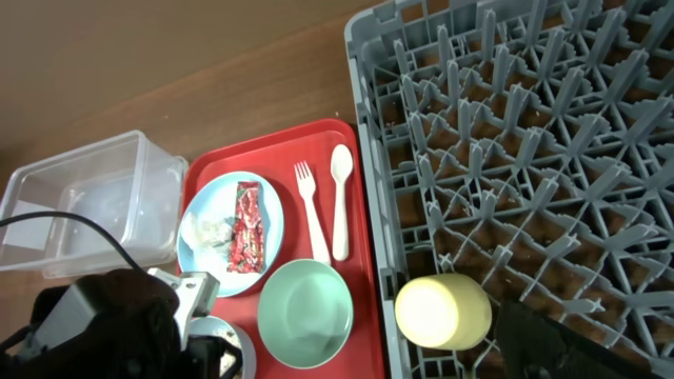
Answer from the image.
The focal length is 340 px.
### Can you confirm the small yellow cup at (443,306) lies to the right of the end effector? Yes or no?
yes

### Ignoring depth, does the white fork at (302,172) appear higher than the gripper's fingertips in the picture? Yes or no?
yes

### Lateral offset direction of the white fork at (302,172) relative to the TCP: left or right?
left

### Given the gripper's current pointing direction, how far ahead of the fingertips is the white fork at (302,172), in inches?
15.5

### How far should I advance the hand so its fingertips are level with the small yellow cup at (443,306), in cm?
14.5

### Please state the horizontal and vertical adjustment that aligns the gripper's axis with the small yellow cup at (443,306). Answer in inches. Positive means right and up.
3.6, -5.3

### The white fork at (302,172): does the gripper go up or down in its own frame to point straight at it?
down

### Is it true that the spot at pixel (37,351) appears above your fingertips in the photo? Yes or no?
no

